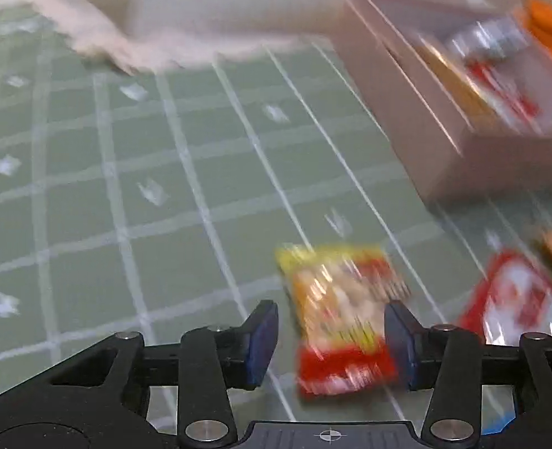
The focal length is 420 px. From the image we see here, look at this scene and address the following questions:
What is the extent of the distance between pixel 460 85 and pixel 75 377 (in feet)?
1.113

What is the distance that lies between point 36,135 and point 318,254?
0.650ft

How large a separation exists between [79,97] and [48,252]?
0.129 m

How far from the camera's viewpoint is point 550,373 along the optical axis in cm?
6.7

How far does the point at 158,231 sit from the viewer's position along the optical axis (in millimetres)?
214

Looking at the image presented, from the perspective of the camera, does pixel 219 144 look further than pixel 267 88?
No

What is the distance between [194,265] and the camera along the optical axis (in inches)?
8.13

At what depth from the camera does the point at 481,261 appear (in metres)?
0.234

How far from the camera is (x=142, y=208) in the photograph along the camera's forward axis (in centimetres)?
22.1

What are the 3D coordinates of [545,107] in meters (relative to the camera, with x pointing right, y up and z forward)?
(0.259, 0.114, 0.333)

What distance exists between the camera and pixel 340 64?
33.7cm

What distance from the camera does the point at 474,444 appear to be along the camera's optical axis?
5.6cm

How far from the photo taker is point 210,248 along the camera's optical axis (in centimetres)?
21.4

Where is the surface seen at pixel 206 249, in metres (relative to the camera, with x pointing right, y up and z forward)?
(-0.036, -0.013, 0.213)

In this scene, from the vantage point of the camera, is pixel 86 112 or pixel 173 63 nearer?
pixel 86 112

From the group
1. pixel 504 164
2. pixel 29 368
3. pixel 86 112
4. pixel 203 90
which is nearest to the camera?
pixel 29 368

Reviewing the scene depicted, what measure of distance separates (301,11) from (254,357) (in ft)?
1.069

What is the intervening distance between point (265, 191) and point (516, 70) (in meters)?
0.309

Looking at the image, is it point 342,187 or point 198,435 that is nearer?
point 198,435

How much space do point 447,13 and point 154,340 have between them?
0.369 meters

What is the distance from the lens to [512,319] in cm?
19.3

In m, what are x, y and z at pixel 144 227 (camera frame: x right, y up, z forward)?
(-0.070, -0.002, 0.215)

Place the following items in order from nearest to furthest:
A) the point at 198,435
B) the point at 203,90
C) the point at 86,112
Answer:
the point at 198,435
the point at 86,112
the point at 203,90
